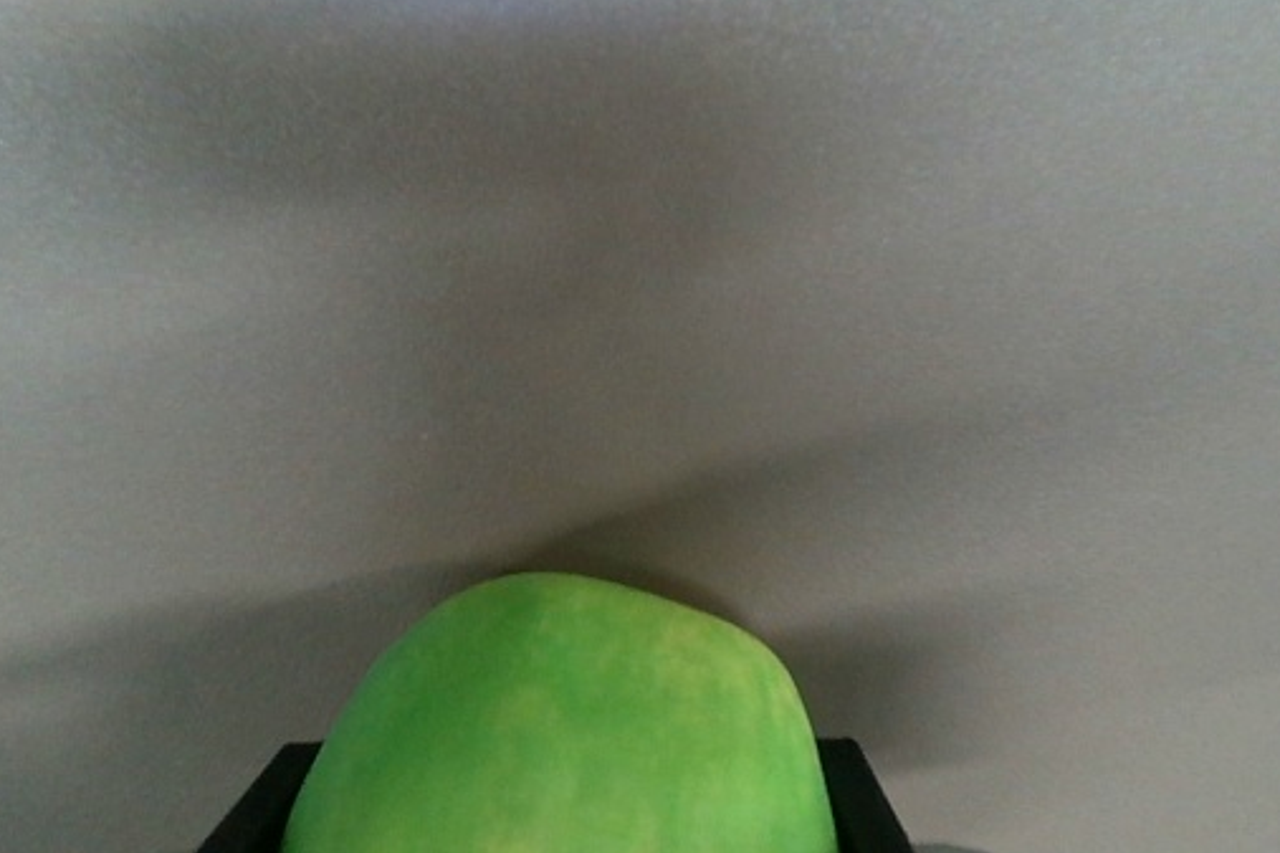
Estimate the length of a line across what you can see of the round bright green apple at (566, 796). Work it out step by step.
True size ≈ 6.5 cm
Edges: (299, 796), (825, 796)
Size in the image = 825 - 299 = 526 px
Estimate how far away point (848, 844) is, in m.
0.124
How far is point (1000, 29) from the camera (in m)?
0.122
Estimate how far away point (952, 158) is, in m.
0.128
